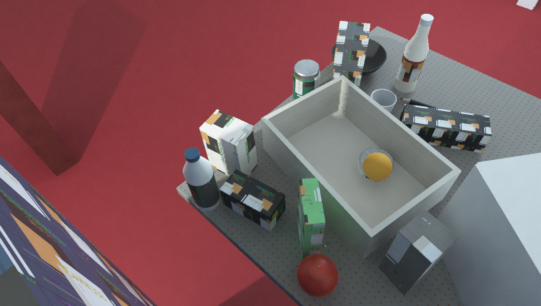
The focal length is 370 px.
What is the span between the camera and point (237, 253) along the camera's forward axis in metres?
1.710

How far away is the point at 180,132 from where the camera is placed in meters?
2.163

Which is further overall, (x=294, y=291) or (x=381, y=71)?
(x=381, y=71)

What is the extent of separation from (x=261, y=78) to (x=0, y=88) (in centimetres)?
138.8

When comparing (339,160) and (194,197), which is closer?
(194,197)

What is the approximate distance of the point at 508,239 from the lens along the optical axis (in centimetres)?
57.7

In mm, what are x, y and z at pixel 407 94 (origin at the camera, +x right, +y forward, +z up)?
(406, 1098, 174)

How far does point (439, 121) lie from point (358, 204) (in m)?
0.307

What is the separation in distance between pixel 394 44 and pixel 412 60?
257 mm

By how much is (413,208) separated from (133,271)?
136.1cm

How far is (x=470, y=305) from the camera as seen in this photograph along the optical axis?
0.715 meters

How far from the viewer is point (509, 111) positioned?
1.040 meters

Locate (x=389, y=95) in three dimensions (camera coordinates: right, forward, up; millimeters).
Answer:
(323, 1007, 155)

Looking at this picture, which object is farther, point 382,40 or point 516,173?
point 382,40

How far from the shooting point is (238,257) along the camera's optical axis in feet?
5.572

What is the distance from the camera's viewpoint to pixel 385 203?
0.880 m

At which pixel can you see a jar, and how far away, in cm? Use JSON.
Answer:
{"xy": [305, 78], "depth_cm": 96.2}

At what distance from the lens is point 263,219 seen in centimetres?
82.2

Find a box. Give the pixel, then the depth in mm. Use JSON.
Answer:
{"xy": [448, 127], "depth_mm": 930}
